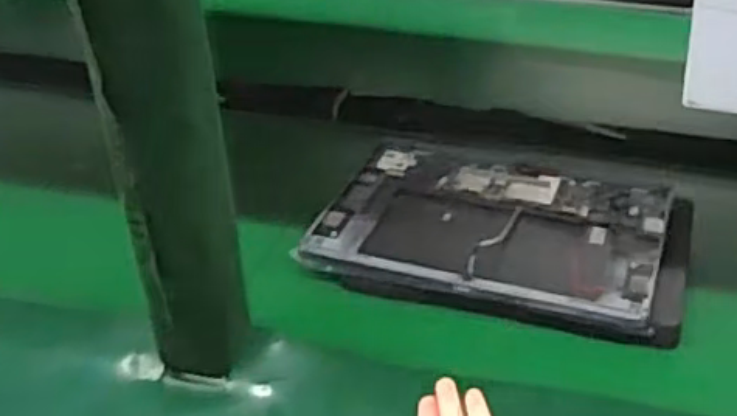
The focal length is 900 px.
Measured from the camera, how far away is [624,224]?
0.671 metres

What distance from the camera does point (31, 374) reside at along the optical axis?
0.590 metres

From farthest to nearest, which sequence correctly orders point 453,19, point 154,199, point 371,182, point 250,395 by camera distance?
point 453,19, point 371,182, point 250,395, point 154,199

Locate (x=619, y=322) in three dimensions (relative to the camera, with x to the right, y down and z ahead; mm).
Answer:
(165, 75, 582)

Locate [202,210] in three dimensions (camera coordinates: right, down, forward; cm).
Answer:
(-9.3, 0.0, 53.1)

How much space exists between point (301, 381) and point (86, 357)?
0.451ft

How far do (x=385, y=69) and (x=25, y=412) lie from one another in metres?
0.739

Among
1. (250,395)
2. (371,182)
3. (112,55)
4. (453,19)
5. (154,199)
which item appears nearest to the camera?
(112,55)

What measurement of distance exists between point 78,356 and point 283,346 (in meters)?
0.127

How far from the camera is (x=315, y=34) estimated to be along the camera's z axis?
1169 millimetres

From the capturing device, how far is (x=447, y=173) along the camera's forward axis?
0.732 meters

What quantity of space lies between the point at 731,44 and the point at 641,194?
0.140 meters

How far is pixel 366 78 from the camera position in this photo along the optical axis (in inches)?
47.38

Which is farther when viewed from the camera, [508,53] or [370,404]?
[508,53]

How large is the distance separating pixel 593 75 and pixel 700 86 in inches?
18.78

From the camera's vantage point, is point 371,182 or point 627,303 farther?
point 371,182

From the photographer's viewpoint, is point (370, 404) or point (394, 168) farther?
point (394, 168)

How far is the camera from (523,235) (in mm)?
661

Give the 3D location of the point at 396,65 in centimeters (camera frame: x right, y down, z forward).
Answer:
(3.9, -19.2, 120.2)

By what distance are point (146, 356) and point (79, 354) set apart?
40 millimetres

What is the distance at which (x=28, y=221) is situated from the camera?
1.931 m

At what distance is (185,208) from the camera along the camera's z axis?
0.525 meters

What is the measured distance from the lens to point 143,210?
0.517m
